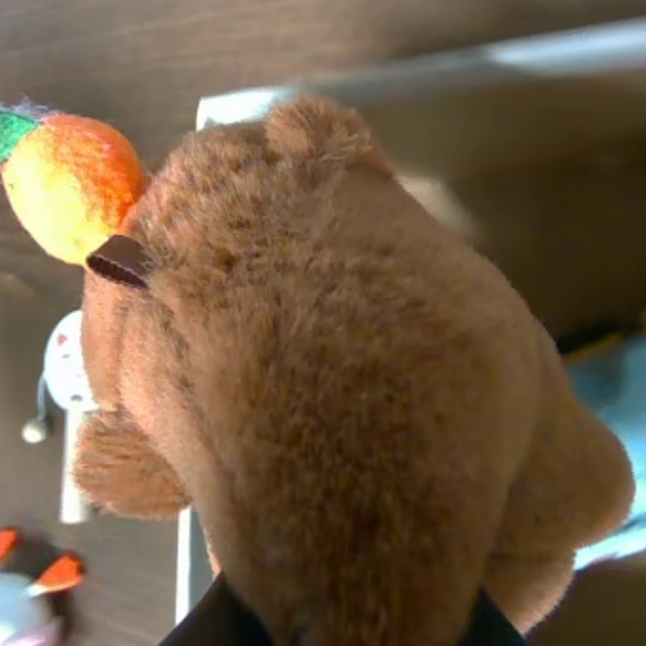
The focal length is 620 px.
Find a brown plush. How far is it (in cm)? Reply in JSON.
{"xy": [330, 379], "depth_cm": 7.5}
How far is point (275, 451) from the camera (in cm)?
7.3
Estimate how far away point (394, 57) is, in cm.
25.1
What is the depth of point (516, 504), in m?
0.085
